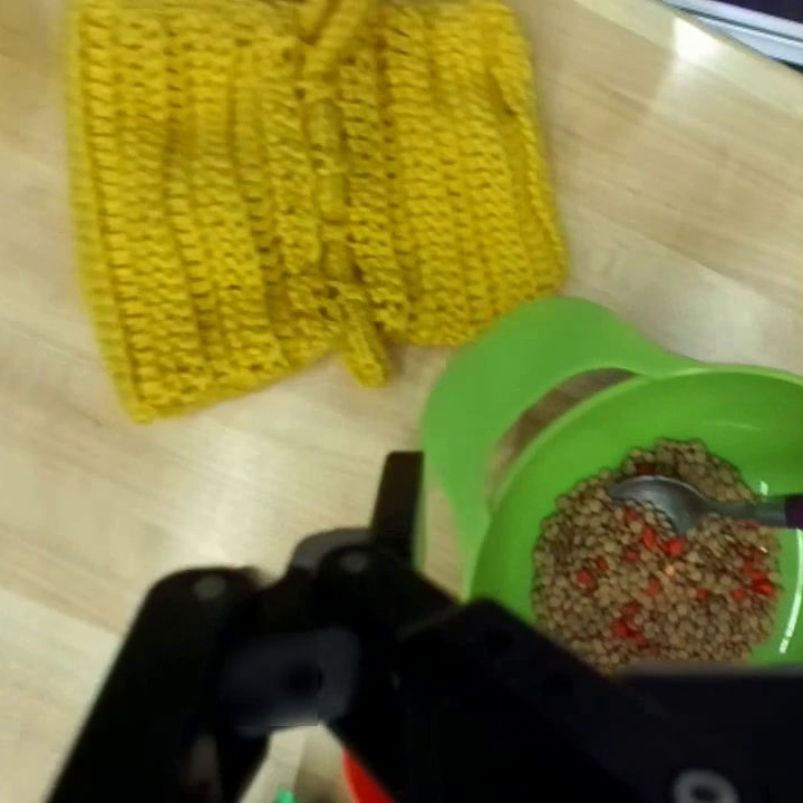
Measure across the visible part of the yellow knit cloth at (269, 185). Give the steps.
True size ≈ 18.6 cm
Endpoints: (74, 216), (540, 143)
Apparent size = √((540 − 74)² + (216 − 143)²) = 472 px
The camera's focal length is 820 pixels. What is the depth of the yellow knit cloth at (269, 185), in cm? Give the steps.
Distance = focal length × true size / apparent size = 820 × 18.6 / 472 = 32.3 cm
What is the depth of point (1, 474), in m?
0.351
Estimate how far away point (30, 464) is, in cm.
35.2
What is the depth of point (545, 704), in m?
0.082
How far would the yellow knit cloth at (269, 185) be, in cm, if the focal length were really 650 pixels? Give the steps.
Distance = focal length × true size / apparent size = 650 × 18.6 / 472 = 25.6 cm
